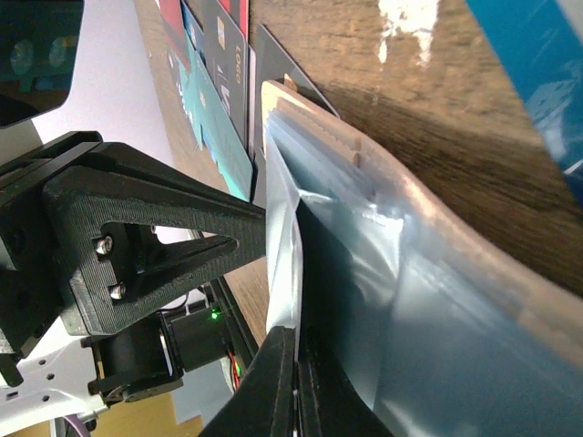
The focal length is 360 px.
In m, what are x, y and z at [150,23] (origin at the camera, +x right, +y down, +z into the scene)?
(-0.136, -0.191, 0.344)

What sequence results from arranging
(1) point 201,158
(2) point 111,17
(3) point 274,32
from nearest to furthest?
(3) point 274,32
(1) point 201,158
(2) point 111,17

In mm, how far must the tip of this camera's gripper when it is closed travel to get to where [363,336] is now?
23

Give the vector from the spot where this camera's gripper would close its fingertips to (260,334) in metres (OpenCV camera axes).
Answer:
(-0.025, 0.058, 0.188)

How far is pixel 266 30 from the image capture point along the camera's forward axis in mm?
109

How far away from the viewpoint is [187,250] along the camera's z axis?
157 mm

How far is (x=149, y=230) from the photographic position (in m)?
0.16

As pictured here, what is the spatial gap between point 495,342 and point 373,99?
0.161ft

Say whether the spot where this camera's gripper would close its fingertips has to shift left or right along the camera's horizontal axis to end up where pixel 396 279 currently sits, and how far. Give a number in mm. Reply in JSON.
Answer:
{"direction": "right", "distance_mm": 18}

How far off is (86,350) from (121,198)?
0.31 m

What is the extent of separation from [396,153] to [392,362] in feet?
0.14

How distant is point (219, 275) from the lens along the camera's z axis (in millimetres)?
147

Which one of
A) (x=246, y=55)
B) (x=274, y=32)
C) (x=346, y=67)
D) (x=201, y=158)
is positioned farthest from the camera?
(x=201, y=158)

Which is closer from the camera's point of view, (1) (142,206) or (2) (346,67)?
(2) (346,67)

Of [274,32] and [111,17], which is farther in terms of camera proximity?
[111,17]

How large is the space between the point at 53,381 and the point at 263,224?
1.060 feet

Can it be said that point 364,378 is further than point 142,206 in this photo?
No

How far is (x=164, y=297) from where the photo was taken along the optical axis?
0.471 ft

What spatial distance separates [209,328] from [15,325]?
30.9 cm

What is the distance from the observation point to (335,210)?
77 millimetres

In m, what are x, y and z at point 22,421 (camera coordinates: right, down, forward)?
(-0.245, 0.187, 0.324)

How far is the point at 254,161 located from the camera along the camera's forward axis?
0.522ft

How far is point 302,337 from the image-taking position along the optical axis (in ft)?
0.29

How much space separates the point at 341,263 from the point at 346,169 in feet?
0.07

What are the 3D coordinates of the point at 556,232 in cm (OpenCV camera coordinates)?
(3.5, 0.2, 4.6)

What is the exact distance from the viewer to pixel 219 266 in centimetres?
14.5

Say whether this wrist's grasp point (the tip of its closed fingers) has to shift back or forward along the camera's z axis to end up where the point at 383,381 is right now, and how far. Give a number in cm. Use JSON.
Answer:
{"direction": "back", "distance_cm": 1.9}
